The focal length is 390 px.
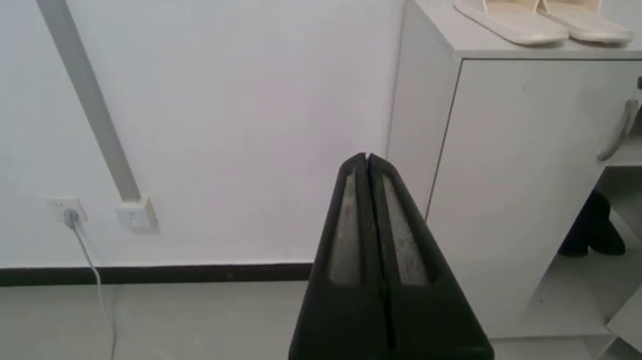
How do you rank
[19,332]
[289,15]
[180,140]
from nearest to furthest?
1. [289,15]
2. [180,140]
3. [19,332]

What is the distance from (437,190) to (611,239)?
515 mm

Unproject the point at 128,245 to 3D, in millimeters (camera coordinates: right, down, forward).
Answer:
(-511, 175, 1040)

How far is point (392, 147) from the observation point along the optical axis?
79.5 cm

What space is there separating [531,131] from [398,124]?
27.9cm

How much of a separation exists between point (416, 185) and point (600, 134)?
0.839 feet

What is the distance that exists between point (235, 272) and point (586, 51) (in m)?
0.96

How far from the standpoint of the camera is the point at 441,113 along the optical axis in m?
0.50

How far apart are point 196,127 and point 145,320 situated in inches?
22.67

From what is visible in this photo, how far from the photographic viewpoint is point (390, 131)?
80.6 centimetres

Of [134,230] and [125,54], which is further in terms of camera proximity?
[134,230]

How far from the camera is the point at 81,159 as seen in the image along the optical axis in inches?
34.06

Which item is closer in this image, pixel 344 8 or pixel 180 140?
pixel 344 8

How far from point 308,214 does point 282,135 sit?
9.55 inches

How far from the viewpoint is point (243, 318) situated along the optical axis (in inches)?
41.19

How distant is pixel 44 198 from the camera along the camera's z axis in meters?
0.94

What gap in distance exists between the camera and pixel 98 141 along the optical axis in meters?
0.81

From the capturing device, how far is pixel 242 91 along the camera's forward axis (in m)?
0.77

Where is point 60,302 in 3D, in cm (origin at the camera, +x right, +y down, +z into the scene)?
(-71.9, 34.1, 108.1)

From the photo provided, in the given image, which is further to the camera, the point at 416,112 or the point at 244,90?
the point at 244,90

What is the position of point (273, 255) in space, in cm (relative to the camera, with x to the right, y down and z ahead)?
(-13.1, 21.3, 108.1)

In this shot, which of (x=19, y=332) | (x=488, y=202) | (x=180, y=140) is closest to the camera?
(x=488, y=202)

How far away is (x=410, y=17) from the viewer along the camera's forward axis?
627 mm
